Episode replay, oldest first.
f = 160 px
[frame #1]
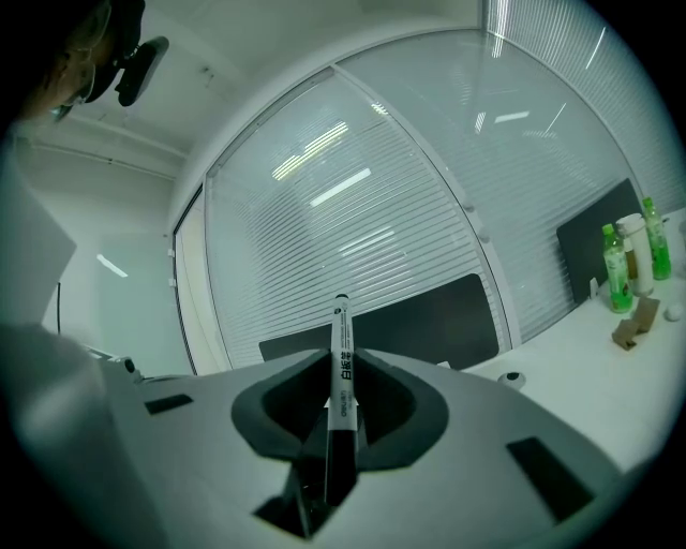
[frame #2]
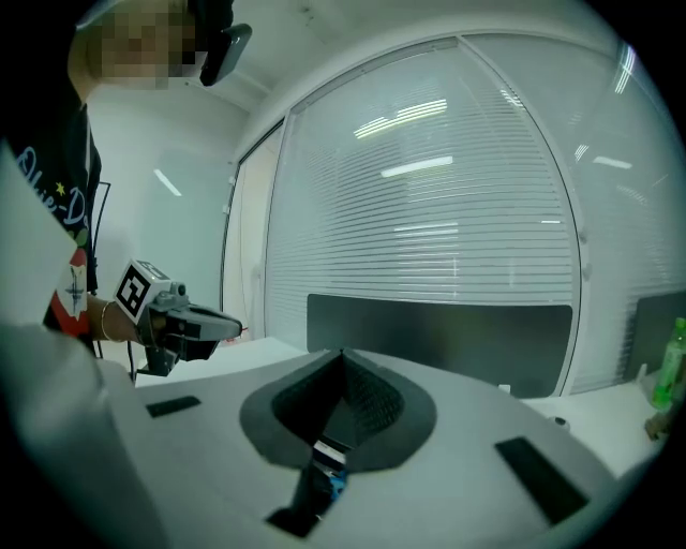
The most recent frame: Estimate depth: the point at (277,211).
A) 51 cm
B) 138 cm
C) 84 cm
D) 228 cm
C
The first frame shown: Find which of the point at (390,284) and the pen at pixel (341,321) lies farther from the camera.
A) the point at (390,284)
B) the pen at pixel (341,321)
A
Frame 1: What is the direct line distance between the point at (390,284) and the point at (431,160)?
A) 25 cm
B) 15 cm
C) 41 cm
C
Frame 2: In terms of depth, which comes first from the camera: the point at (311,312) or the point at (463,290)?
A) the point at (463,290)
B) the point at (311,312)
A
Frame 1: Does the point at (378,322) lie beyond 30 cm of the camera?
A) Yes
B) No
A
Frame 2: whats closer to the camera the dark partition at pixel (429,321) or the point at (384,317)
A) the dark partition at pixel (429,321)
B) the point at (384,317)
A
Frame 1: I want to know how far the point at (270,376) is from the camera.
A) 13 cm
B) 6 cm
B
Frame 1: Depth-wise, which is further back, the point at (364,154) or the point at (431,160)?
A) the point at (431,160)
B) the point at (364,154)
B
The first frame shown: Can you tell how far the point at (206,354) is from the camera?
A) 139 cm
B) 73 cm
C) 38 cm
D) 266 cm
A
